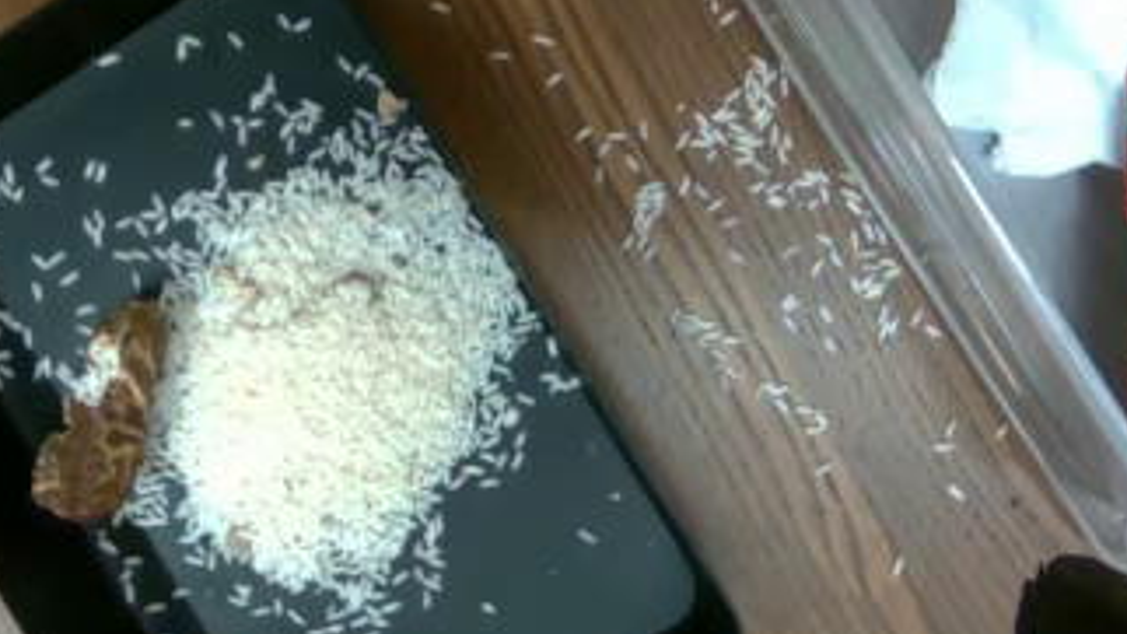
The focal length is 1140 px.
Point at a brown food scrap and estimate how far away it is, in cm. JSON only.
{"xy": [96, 453], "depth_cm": 34.7}
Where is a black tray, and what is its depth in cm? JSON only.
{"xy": [575, 618], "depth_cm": 36.0}
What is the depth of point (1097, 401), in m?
0.249
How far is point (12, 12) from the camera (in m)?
0.364
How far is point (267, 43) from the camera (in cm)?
35.5
